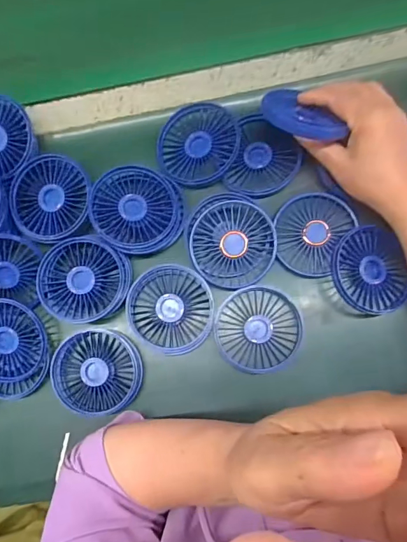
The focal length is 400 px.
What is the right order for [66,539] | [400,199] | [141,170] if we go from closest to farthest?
[66,539]
[400,199]
[141,170]

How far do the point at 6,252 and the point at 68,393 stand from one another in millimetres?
160

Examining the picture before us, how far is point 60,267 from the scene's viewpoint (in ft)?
1.367

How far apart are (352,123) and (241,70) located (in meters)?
0.144

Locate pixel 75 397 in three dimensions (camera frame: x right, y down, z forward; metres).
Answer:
(-0.133, 0.133, 0.401)

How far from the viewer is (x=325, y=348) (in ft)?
1.376

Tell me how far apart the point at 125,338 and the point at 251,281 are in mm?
143

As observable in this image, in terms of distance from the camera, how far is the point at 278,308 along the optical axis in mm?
427

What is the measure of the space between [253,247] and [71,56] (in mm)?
332

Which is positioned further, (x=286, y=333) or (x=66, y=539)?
(x=286, y=333)

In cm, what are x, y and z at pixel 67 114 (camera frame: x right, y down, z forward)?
(-15.5, -17.4, 46.2)

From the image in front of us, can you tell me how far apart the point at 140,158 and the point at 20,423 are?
1.043 feet

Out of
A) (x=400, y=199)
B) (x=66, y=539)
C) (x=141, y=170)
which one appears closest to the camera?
(x=66, y=539)

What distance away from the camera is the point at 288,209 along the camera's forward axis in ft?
1.414

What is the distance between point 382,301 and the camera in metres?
0.413

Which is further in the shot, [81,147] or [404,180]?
[81,147]

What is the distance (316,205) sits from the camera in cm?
43.2

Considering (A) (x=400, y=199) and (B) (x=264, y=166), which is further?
(B) (x=264, y=166)

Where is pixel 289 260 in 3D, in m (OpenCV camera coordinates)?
(0.087, -0.008, 0.428)

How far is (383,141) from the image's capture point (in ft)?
1.255

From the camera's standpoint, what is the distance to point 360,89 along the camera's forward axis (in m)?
0.409

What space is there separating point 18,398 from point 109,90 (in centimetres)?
35.6

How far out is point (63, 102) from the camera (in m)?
0.466
